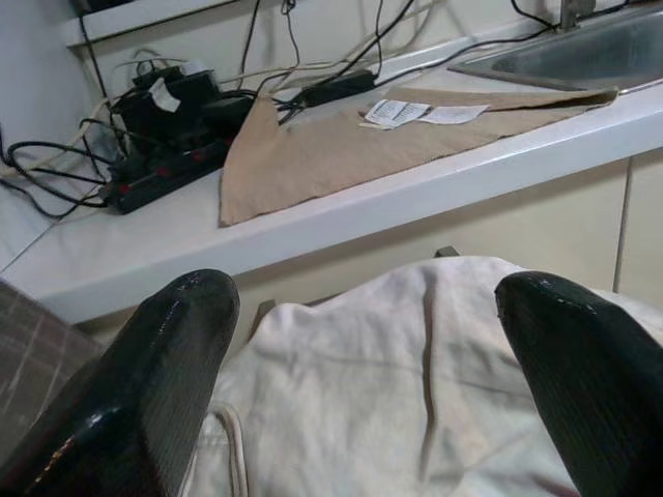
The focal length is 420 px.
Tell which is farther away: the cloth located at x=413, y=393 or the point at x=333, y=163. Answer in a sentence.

Looking at the cloth located at x=413, y=393 and the point at x=333, y=163, the one further back is the point at x=333, y=163.

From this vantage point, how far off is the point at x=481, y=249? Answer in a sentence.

The distance between the lens and the point at x=481, y=249 is 0.411 m.

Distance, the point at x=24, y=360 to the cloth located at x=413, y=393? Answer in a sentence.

The distance separating the point at x=24, y=360 and the cloth located at x=413, y=393 is roughly 0.271 m.

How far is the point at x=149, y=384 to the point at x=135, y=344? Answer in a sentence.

The actual distance between the point at x=149, y=384 and the point at x=135, y=344 is close to 0.008 m.

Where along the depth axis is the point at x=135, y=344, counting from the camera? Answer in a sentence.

The camera is separated from the point at x=135, y=344 by 0.066 m.

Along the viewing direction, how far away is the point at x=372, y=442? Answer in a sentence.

The point at x=372, y=442 sits 0.280 m from the camera.

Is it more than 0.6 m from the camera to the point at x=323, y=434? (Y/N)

N

